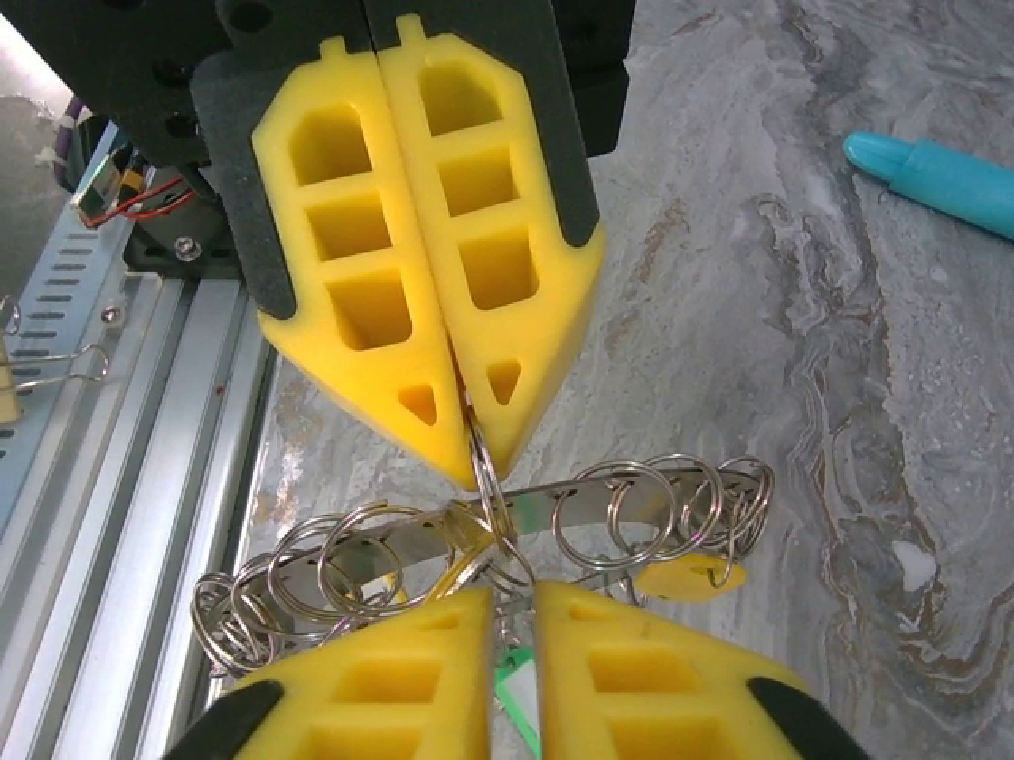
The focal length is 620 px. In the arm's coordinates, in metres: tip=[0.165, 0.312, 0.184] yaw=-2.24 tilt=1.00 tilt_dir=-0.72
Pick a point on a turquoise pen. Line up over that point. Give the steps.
Turquoise pen: at (956, 182)
Spot straight below the gripper: (484, 704)
Offset right in the image ≈ 0.271 m
Offset up in the image ≈ 0.260 m
Image right, in the arm's axes = (cos(yaw), sin(yaw)) = (cos(-2.24), sin(-2.24)) = (-0.620, -0.784)
Image up, in the arm's axes = (-sin(yaw), cos(yaw)) = (0.784, -0.620)
Move = offset right × image right + offset up × image up = 0.271 × (-0.620, -0.784) + 0.260 × (0.784, -0.620) = (0.036, -0.374) m
Target = tip + move = (0.165, 0.312) + (0.036, -0.374) = (0.201, -0.062) m
Length of the move = √(0.036² + (-0.374)²) = 0.376 m
Lined up before moving (within 0.02 m)? 0.376 ≥ 0.02, so no
